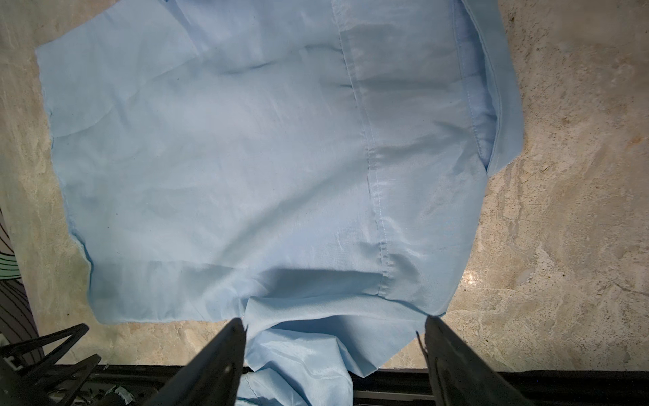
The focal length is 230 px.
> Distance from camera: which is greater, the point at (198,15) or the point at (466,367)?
point at (198,15)
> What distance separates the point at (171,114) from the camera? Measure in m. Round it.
0.32
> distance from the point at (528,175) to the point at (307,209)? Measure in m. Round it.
0.22
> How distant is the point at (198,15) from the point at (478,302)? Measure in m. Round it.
0.46
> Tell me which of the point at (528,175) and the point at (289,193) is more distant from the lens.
point at (289,193)
